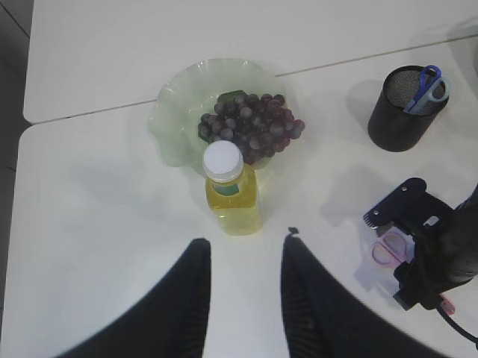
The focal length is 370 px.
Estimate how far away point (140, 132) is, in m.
0.637
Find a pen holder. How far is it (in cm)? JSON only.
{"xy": [396, 130], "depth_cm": 51.9}
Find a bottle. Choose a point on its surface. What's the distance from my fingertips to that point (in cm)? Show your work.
Where the fingertips would meet: at (247, 275), depth ≈ 12.0 cm
Bottle: at (231, 184), depth ≈ 39.0 cm
Forward = object depth − fingertip depth = 39.0 − 12.0 = 27.0 cm
Right of the fingertips ≈ -1.1 cm
Down from the fingertips ≈ -1.7 cm
Total distance = √(forward² + right² + down²) = √(27.0² + (-1.1)² + (-1.7)²) = 27.1 cm
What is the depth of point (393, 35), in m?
0.659
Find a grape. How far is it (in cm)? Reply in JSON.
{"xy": [279, 97], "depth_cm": 54.3}
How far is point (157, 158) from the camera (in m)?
0.611
